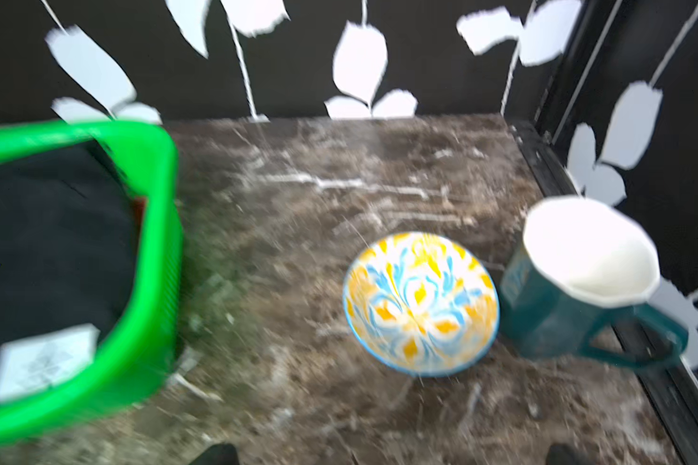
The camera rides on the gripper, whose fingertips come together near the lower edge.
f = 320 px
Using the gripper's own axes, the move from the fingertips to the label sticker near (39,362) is 21.5 cm left, 4.5 cm down and 8.8 cm forward.
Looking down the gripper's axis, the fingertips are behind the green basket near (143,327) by 9.3 cm.
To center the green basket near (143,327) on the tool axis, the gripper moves 14.6 cm left and 2.4 cm down.
